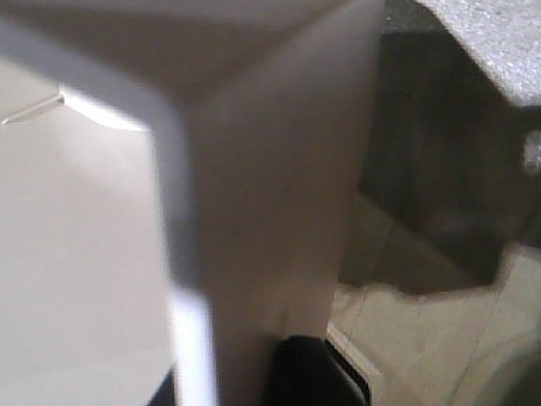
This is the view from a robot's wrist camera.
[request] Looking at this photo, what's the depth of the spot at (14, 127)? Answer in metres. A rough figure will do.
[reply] 0.52m.
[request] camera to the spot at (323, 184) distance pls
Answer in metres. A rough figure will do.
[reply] Close to 0.18m.
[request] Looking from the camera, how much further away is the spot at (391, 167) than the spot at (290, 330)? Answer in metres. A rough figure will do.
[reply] 0.58m, approximately.
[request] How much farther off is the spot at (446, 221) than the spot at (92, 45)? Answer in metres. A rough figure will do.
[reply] Close to 0.63m.
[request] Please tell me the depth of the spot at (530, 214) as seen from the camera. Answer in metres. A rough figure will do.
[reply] About 0.67m.
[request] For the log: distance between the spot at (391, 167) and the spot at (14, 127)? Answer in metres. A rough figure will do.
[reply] Looks like 0.38m.
